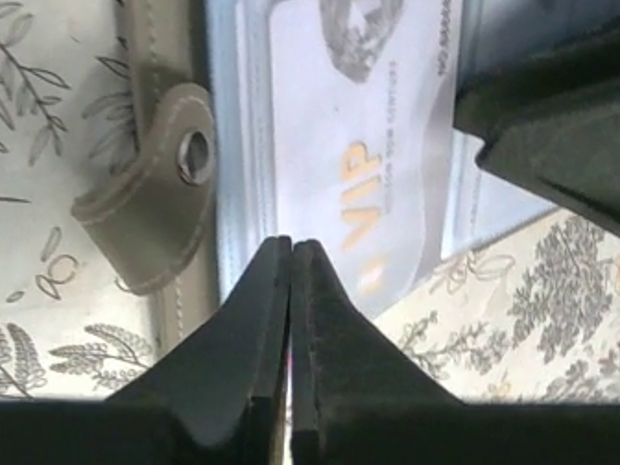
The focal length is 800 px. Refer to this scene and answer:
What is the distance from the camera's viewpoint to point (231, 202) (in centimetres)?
15.9

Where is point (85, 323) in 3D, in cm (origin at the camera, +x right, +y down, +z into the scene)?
(-4.5, 1.8, 16.2)

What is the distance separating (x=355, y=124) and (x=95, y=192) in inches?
2.36

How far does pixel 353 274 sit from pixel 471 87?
0.054 m

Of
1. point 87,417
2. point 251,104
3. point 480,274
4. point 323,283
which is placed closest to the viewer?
point 87,417

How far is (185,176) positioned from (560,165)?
0.087 m

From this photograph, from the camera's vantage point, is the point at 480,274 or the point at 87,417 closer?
the point at 87,417

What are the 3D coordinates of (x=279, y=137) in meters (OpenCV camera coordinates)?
(-0.006, -0.020, 0.161)

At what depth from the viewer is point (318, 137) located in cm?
16.8

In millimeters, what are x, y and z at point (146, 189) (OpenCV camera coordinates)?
(-28, -8, 134)

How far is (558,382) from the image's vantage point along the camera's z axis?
13.05 inches

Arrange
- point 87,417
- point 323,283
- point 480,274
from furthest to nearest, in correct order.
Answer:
point 480,274, point 323,283, point 87,417

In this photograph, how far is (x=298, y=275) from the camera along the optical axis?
123mm

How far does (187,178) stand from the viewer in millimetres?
138

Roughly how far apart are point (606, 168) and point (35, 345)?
5.03 inches

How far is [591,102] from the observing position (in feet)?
0.555

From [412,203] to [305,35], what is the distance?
0.063 m

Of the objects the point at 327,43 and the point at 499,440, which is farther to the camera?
the point at 327,43

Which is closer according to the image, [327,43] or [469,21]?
[327,43]

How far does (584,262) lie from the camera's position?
0.296 metres

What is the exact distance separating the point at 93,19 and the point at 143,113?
0.063 feet

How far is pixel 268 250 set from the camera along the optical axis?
138 mm

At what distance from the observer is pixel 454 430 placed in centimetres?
3.4
